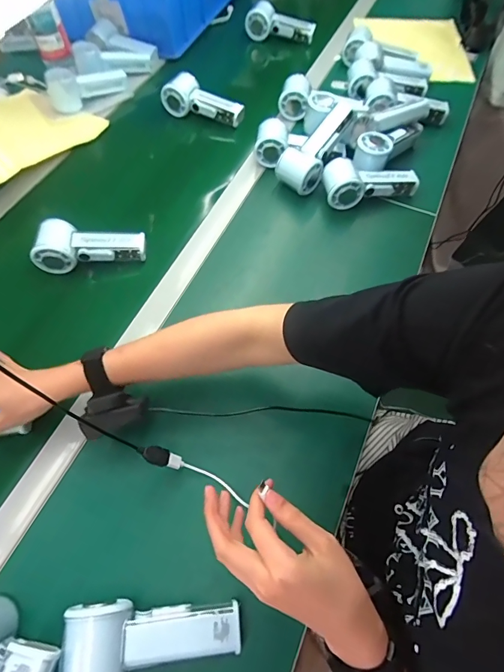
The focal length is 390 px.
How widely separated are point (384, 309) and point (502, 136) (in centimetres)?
99.8

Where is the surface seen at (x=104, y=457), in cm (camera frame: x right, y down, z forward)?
(-16.7, 13.7, 44.1)

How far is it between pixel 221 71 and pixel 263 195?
0.661m

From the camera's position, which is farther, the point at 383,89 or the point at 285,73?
the point at 285,73

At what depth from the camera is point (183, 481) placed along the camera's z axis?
1.485ft

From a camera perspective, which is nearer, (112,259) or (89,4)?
(112,259)

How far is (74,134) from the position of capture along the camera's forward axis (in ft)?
2.317

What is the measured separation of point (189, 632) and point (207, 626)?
0.016m

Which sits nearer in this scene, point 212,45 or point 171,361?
point 171,361

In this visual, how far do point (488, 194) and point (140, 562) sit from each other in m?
1.259

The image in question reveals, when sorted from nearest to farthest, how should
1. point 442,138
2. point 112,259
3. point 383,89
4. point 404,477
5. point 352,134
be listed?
1. point 404,477
2. point 112,259
3. point 352,134
4. point 383,89
5. point 442,138

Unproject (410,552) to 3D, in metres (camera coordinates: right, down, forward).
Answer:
(0.158, 0.216, 0.389)

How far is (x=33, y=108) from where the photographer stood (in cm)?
77.6

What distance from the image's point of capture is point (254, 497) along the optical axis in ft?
1.036

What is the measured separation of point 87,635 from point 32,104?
0.907 metres

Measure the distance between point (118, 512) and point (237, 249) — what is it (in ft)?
1.238

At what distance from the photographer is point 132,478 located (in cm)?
44.5

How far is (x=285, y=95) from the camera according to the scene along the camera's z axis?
0.722 metres

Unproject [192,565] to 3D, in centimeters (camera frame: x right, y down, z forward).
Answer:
(-6.5, 25.1, 42.5)

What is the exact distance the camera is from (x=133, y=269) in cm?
60.4

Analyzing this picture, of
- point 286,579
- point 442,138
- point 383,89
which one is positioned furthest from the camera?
point 442,138

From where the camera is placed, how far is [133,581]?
0.411m

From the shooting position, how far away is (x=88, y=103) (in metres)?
0.799
